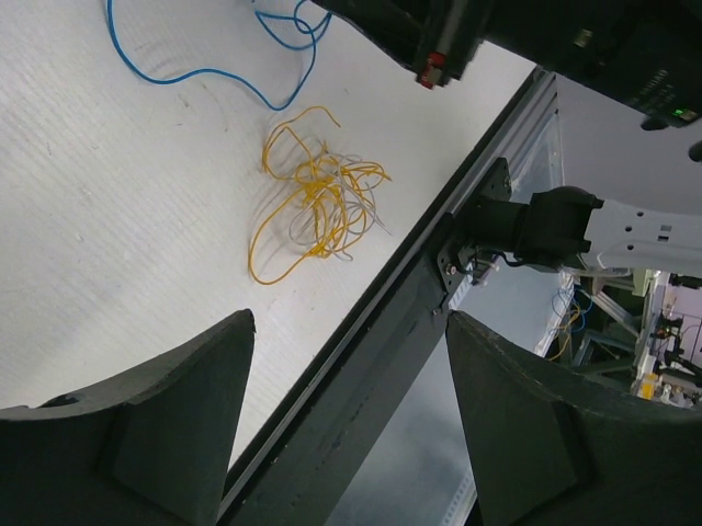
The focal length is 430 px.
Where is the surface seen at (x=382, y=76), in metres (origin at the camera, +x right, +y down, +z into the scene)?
(0.025, -0.171, 0.379)

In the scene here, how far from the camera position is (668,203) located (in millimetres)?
726

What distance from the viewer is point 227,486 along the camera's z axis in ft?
1.138

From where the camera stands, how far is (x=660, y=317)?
128.50 inches

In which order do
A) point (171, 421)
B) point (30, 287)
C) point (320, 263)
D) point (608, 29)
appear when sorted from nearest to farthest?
point (171, 421) < point (608, 29) < point (30, 287) < point (320, 263)

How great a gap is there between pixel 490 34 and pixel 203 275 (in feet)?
0.721

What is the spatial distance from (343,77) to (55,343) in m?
0.273

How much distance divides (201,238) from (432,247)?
0.288m

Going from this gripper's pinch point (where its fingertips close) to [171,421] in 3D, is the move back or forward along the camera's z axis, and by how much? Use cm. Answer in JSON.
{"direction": "back", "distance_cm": 6.5}

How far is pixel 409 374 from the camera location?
20.45 inches

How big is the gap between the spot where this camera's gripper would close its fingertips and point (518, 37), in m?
0.151

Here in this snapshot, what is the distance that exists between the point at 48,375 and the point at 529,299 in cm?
76.3

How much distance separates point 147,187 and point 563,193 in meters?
0.409

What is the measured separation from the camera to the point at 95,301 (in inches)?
9.50

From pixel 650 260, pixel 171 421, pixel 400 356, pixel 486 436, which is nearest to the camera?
pixel 171 421

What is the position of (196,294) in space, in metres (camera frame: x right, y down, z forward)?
(-0.106, 0.016, 0.288)

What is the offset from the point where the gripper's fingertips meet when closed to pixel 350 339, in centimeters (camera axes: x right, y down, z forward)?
(-0.2, 5.2, 28.3)

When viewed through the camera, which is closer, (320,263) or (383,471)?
(320,263)

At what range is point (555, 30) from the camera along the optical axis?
18.5cm

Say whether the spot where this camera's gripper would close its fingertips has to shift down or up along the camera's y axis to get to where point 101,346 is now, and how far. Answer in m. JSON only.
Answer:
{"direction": "down", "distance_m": 0.028}

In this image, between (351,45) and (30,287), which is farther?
(351,45)

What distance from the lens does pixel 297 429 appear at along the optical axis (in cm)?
39.1

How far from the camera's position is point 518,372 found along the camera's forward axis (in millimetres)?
90

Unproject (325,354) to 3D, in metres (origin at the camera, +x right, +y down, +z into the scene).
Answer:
(-0.027, 0.079, 0.404)

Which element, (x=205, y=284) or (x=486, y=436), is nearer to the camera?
(x=486, y=436)

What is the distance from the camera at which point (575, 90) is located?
674 mm

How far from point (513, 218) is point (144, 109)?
1.326 ft
